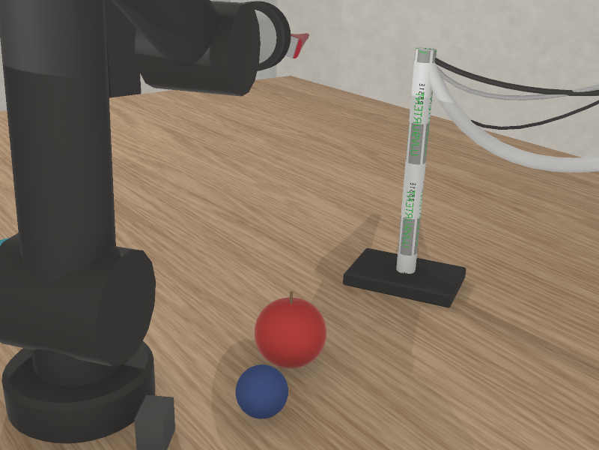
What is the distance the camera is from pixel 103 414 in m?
0.510

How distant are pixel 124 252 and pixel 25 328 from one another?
0.277 ft

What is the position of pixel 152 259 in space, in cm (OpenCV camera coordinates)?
(-16.2, 3.8, 79.7)

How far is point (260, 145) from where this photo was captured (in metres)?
1.218

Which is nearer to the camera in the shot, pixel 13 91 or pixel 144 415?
pixel 13 91

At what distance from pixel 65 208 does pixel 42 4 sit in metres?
0.128

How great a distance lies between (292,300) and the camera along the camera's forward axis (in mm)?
595

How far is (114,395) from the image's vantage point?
513 millimetres

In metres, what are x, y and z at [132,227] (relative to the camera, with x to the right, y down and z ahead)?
(-0.202, 0.003, 0.877)

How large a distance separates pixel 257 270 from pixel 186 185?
0.947 feet

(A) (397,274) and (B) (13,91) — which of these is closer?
(B) (13,91)

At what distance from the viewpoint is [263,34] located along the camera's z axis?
75.9 cm

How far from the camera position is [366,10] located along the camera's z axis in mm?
3105

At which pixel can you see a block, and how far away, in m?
(155, 423), 0.496 m

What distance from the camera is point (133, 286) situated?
51.8cm

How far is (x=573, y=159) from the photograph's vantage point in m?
0.647

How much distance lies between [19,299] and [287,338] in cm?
20.5

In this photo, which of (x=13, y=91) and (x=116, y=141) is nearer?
(x=13, y=91)
